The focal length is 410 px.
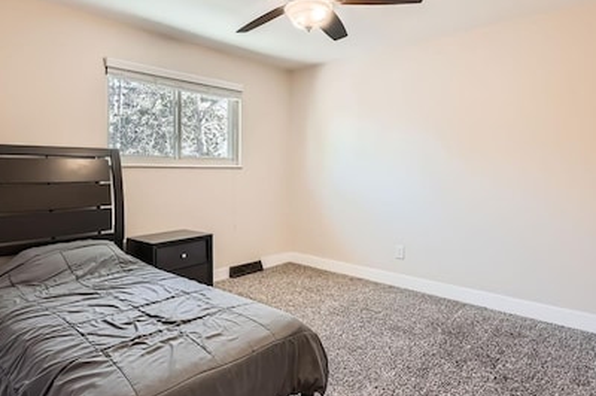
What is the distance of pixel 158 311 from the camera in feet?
6.71

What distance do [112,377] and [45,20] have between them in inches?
107

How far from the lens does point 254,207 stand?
15.4 ft

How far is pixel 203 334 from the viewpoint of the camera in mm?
1807

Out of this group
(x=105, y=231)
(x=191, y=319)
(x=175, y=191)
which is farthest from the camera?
(x=175, y=191)

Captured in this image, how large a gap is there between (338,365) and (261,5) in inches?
99.5

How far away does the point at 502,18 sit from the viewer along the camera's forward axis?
337 cm

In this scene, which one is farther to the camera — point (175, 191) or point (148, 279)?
point (175, 191)

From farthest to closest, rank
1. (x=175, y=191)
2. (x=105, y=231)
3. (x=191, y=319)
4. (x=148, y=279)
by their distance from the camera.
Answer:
1. (x=175, y=191)
2. (x=105, y=231)
3. (x=148, y=279)
4. (x=191, y=319)

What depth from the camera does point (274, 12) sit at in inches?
97.9

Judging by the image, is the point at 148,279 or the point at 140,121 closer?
the point at 148,279

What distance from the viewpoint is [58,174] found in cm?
289

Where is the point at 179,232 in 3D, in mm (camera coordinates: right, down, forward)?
(-1093, 312, 3737)

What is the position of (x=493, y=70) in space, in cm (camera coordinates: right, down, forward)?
(164, -109, 354)

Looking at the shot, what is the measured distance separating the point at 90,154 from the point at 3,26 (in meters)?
1.04

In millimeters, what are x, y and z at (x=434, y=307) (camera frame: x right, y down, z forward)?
(1140, 916, 3642)

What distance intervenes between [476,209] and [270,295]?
198cm

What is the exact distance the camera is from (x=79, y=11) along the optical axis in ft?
10.0

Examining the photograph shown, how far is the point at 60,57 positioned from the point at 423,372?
332cm

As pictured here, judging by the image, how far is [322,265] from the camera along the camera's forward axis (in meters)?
4.87

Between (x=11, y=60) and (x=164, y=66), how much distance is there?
1.26 metres

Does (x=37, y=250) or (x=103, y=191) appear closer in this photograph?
(x=37, y=250)

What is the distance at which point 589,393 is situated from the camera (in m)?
2.34
